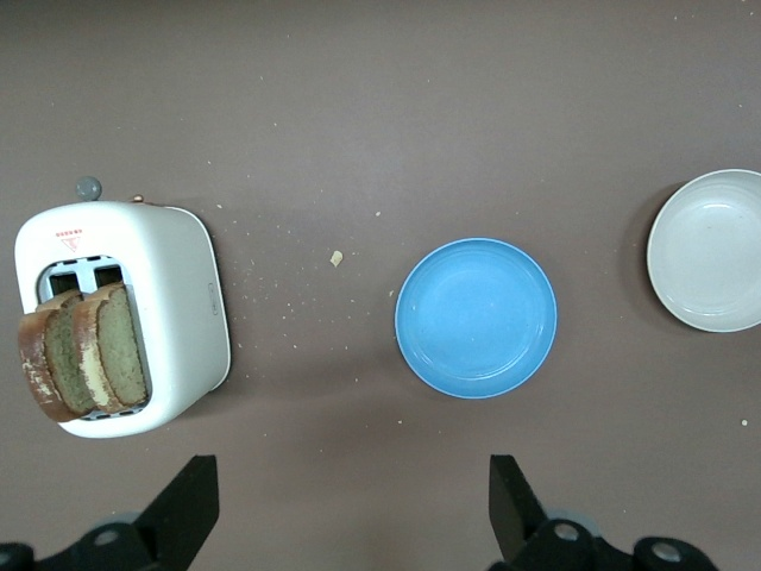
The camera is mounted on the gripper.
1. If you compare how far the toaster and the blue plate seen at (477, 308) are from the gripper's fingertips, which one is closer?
the toaster
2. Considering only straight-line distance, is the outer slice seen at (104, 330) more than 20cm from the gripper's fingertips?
yes
